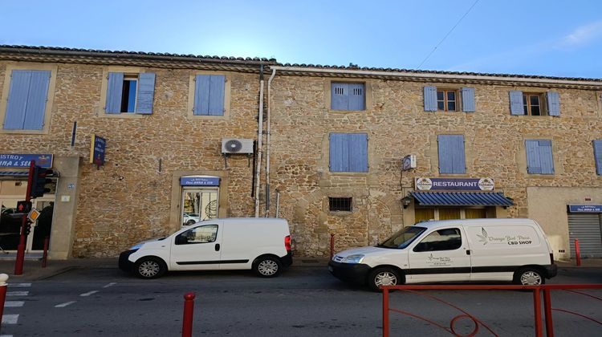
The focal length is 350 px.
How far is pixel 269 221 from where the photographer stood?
29.6 feet

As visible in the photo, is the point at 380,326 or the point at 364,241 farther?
the point at 364,241

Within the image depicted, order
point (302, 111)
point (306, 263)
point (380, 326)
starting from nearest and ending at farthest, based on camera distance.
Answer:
point (380, 326) < point (306, 263) < point (302, 111)

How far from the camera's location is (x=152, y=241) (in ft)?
27.9

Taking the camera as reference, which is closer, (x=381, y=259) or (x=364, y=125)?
(x=381, y=259)

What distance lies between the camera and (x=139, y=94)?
40.6ft

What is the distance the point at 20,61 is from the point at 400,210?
1441 centimetres

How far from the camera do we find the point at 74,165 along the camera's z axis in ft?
38.0

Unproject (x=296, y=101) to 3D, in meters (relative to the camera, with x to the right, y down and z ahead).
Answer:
(-0.17, -2.51, 13.05)

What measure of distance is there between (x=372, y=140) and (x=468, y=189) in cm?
398

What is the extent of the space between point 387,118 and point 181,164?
25.4 ft

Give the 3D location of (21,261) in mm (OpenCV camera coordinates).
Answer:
(-6974, 2311, 8703)

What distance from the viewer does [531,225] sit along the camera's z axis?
24.7 ft

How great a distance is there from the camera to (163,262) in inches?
331

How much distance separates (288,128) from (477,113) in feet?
24.2

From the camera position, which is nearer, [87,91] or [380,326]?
[380,326]

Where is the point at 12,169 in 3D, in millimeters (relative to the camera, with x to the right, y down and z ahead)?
(-9551, 40, 11555)

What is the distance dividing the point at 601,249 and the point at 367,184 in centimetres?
920

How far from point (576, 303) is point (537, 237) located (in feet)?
5.00

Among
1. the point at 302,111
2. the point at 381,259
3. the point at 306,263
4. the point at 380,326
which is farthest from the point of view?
the point at 302,111

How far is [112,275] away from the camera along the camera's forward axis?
8906mm

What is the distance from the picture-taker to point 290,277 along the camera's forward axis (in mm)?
8789

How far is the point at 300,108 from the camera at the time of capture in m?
13.0
